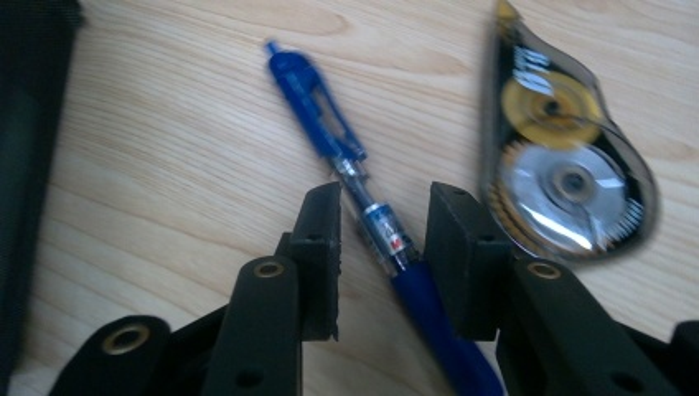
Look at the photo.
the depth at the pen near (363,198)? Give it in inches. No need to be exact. Around 4 inches.
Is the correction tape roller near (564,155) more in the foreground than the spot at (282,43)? Yes.
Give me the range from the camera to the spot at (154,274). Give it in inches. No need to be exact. Around 4 inches.
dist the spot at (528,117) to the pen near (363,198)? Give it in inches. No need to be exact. Around 2 inches.
